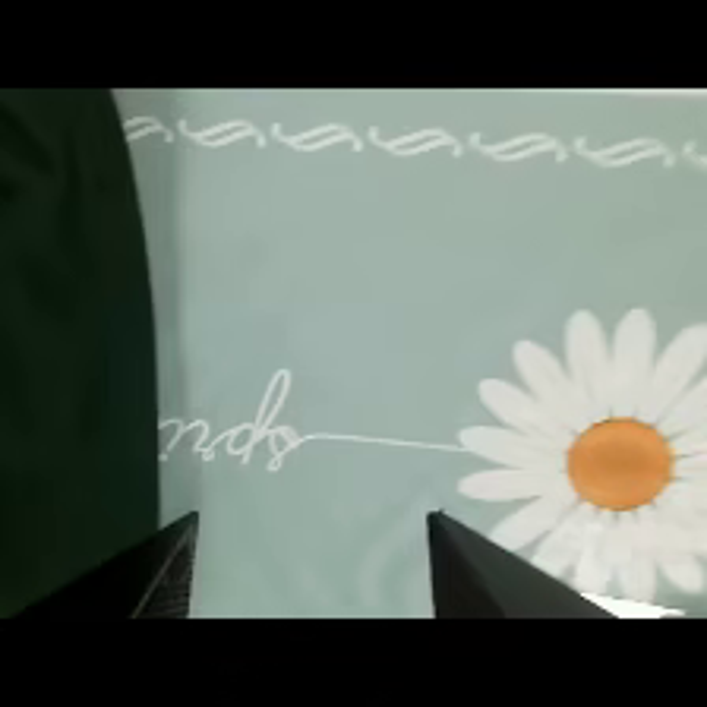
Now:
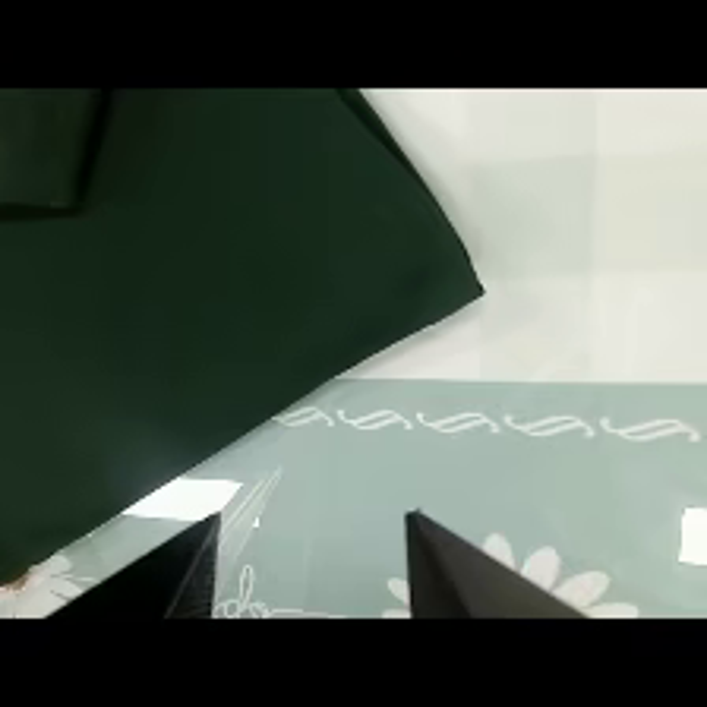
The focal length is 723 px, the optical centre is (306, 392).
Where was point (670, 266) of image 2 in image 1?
out of view
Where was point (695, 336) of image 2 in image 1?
out of view
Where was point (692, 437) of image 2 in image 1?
out of view
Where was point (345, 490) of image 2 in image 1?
[443, 265]
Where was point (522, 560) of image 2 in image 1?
[655, 359]
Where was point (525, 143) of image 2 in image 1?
out of view
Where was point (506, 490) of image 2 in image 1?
[658, 262]
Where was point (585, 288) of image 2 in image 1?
out of view
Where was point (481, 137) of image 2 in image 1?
out of view
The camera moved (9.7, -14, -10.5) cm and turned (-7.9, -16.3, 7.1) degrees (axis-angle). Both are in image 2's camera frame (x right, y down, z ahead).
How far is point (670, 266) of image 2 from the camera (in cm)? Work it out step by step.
Match in image 1: out of view, so can't triangulate
Depth: about 24.5 cm
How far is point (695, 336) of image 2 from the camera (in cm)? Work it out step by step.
Match in image 1: out of view, so can't triangulate
Depth: about 25.3 cm
